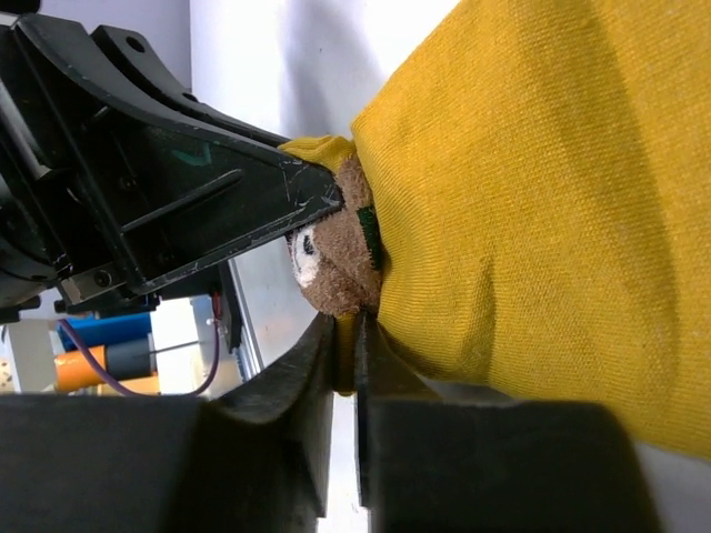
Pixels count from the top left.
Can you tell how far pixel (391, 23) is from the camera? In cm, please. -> Looks like 12.8cm.
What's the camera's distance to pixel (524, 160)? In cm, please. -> Estimated at 8.0cm.
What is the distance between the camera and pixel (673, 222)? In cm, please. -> It's about 6.3cm away.
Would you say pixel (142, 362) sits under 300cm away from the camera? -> Yes
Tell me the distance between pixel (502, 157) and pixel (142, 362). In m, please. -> Around 2.363m.
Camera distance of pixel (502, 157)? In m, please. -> Somewhere near 0.084m.
